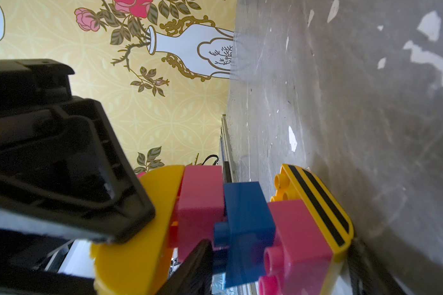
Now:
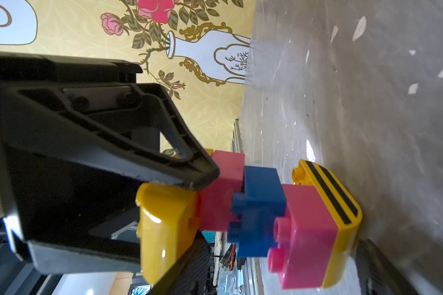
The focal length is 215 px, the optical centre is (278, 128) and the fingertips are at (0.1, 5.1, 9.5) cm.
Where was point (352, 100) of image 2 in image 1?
[328, 81]
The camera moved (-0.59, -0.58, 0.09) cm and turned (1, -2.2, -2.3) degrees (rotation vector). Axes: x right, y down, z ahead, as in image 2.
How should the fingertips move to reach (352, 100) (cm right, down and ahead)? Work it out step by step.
In image 1: (328, 81)
Lens distortion: small
With the camera's turn undone = (328, 81) rotated by (-1, 2.2, 2.3) degrees = (338, 87)
Parallax in x = 338 − 352 = -14 px
Pixels from centre = 338 − 278 = 60 px
Depth = (focal length × move right − pixels from centre × move ahead) / parallax = (215 × (-0.59) − 60 × 0.09) / (-14) = (-126.85 − 5.4) / (-14) = -132.25 / (-14) = 9.4 cm
Right of the camera = (x − centre x) × depth / focal length = (352 − 278) × 9.4 / 215 = 3.2 cm
Down from the camera = (y − centre y) × depth / focal length = (100 − 128) × 9.4 / 215 = -1.2 cm
Offset = (right, down, depth) − fingertips = (3.2, -1.2, 9.4) − (0.1, 5.1, 9.5) = (3.1, -6.3, -0.1) cm
Would closing now pinch that exact spot? no
